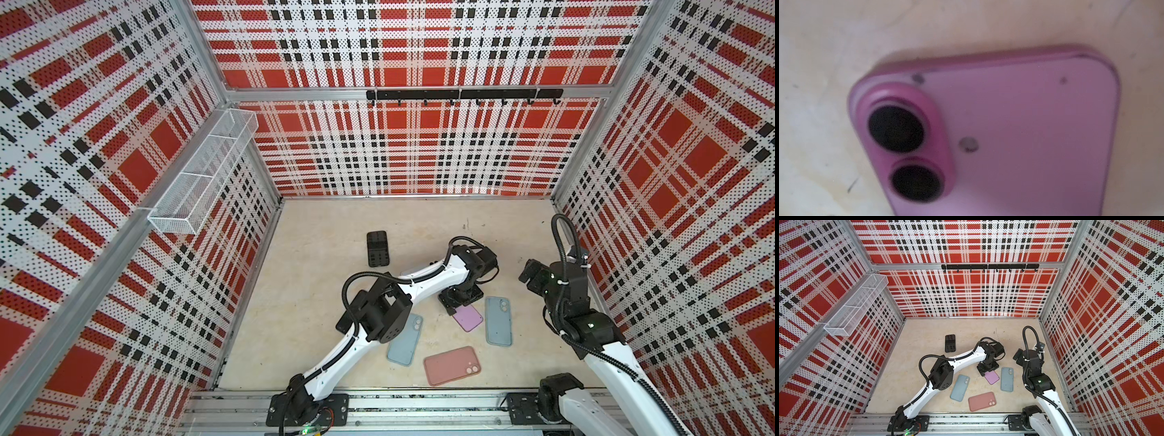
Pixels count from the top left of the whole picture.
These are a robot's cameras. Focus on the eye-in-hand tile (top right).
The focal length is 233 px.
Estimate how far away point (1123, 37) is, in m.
0.060
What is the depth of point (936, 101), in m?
0.059
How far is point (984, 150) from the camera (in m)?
0.066
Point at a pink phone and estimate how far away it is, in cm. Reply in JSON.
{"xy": [1018, 127], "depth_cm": 6.3}
